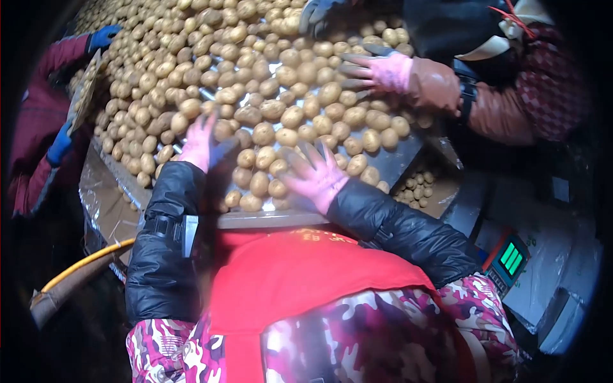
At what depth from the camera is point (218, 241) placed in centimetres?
45.6

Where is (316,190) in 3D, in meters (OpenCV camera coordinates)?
(0.012, -0.009, 0.368)

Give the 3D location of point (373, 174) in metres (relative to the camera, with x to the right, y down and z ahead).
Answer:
(0.147, -0.050, 0.442)

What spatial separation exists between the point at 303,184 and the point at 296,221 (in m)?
0.093

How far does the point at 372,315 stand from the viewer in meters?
0.123

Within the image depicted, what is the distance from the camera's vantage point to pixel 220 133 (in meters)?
0.350

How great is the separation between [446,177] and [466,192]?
0.249 metres

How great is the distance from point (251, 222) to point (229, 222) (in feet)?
0.172

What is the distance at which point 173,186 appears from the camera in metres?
0.261

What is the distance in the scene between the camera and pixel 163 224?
0.240 m

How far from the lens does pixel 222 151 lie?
348 millimetres

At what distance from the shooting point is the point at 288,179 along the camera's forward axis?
39.4 centimetres

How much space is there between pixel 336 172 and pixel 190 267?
0.308m

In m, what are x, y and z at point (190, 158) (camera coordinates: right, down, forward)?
(-0.226, -0.071, 0.316)

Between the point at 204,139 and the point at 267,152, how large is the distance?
0.137 metres

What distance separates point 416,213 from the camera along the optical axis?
30.2cm

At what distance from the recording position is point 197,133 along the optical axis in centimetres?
34.7

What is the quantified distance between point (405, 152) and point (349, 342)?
47.4 cm
